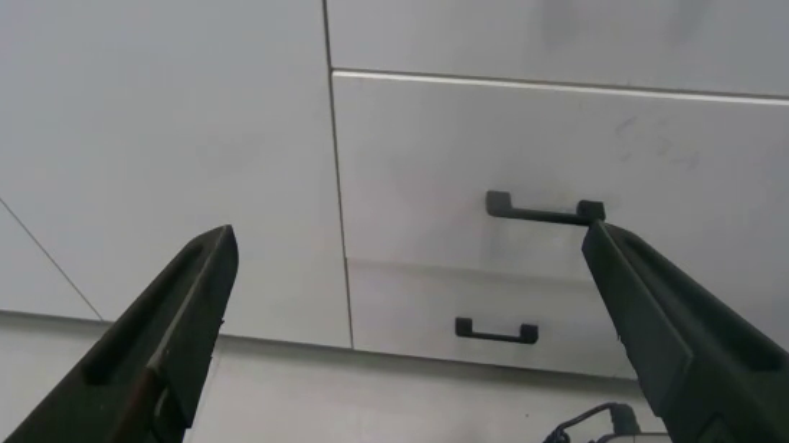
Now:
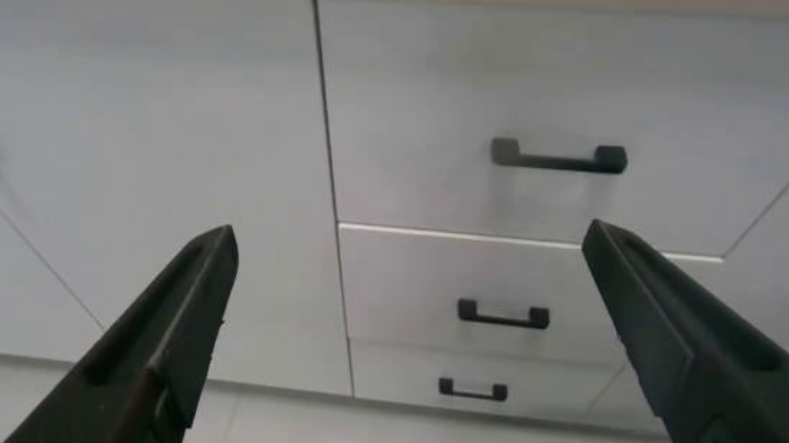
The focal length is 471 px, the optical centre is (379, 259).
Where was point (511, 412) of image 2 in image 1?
[540, 364]
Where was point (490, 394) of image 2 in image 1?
[517, 336]
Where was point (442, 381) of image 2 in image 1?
[459, 321]
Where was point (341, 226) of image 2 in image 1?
[333, 77]
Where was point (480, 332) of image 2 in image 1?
[508, 247]
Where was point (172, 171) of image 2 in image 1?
out of view
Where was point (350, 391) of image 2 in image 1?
[349, 343]
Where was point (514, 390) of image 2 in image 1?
[545, 333]
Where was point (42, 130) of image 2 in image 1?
out of view
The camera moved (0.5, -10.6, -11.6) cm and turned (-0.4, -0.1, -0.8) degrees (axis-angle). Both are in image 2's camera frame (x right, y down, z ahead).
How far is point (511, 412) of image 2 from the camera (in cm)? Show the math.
Match in image 1: (540, 364)
Lens distortion: small
Without the rotation = (540, 364) rotated by (0.4, 0.1, 0.8) degrees = (539, 363)
Disparity in y = 363 - 412 = -49 px
Pixels from centre = 363 - 259 = 104 px
Depth = (focal length * move down - pixels from centre * move ahead) / disparity = (471 * (-10.6) - 104 * (-11.6)) / (-49) = (-4992.6 - (-1206.4)) / (-49) = -3786.2 / (-49) = 77.3 cm
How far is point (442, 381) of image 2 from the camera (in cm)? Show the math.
Match in image 1: (459, 321)
Lens distortion: small
Without the rotation = (459, 321) rotated by (0.4, 0.1, 0.8) degrees = (459, 319)
Disparity in y = 319 - 381 = -62 px
Pixels from centre = 319 - 259 = 60 px
Depth = (focal length * move down - pixels from centre * move ahead) / disparity = (471 * (-10.6) - 60 * (-11.6)) / (-62) = (-4992.6 - (-696)) / (-62) = -4296.6 / (-62) = 69.3 cm
